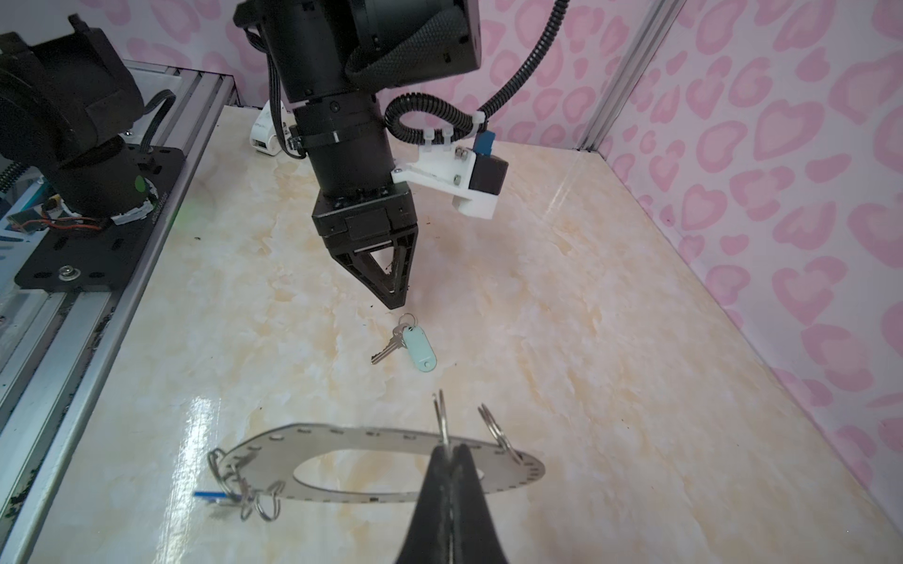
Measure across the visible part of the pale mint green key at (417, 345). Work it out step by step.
Physical size ~ 4.7 cm
Endpoints: (409, 326), (429, 371)
Size in the image = sqrt((429 - 409)**2 + (371 - 326)**2) = 49 px
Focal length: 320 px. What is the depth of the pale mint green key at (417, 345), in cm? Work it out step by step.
Depth = focal length * physical size / size in the image = 320 * 4.7 / 49 = 30.7 cm
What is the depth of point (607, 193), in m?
0.597
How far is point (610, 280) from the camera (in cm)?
44.9
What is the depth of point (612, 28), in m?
0.587
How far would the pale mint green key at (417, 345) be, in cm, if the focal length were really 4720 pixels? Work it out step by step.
Depth = focal length * physical size / size in the image = 4720 * 4.7 / 49 = 452.7 cm
